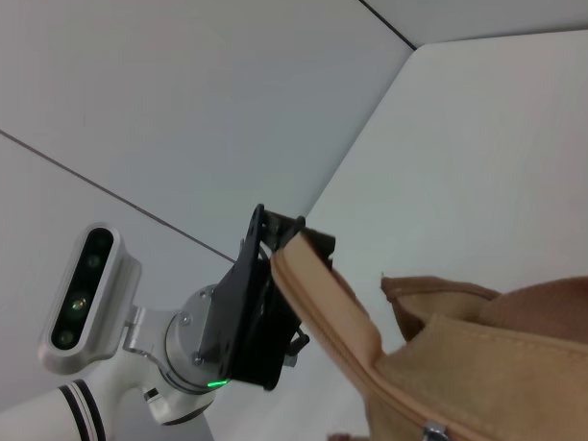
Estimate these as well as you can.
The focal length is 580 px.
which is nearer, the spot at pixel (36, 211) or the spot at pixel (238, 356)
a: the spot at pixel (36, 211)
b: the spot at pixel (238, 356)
b
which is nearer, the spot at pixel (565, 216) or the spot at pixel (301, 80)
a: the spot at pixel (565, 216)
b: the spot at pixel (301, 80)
a
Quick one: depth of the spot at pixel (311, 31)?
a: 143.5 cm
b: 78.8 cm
b
